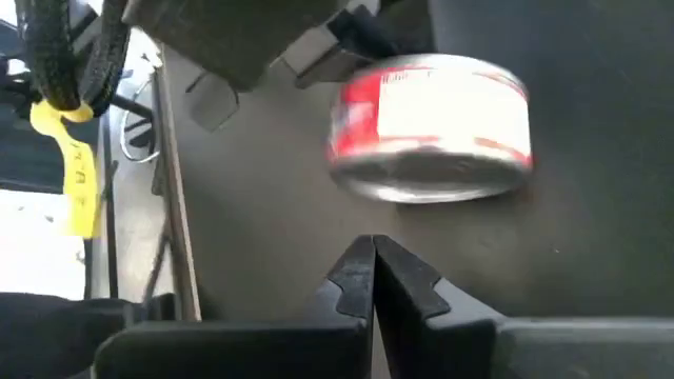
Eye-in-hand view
In camera coordinates, the surface at (276,216) has a depth of 0.246 metres.
Between the surface at (256,42) and the surface at (632,74), the one that comes first in depth is the surface at (256,42).
The surface at (276,258) is at a depth of 0.237 metres.
The surface at (256,42) and the surface at (276,216) are 0.173 metres apart.
Measured point to point, the surface at (71,244) and the surface at (424,245) are 2.066 metres apart.
The estimated depth of the surface at (424,245) from the camera is 0.190 metres.
Along the camera's viewing axis, the surface at (71,244) is 1.686 metres out.
The surface at (487,280) appears at a camera distance of 0.171 metres.
